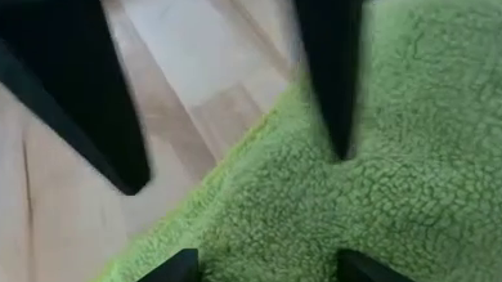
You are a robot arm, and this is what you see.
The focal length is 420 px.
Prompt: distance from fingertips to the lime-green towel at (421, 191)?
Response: 44 mm

